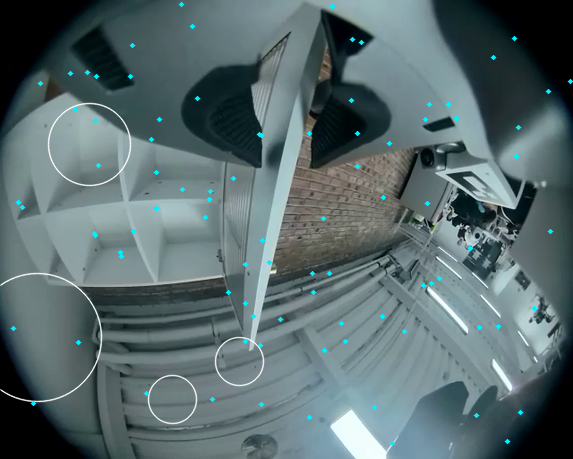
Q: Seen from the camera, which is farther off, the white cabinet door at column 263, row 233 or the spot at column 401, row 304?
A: spot at column 401, row 304
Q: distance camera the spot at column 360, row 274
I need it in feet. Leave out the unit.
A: 5
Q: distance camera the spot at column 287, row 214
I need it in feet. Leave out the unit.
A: 3
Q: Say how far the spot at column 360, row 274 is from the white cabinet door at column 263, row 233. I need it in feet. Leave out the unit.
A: 6
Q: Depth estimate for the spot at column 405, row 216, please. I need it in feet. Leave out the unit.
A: 6
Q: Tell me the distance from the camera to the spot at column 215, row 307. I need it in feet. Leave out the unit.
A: 3
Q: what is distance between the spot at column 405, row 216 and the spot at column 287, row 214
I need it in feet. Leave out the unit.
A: 7
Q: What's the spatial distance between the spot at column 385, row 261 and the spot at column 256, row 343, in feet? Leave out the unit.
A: 8
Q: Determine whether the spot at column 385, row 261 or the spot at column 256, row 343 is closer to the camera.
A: spot at column 256, row 343
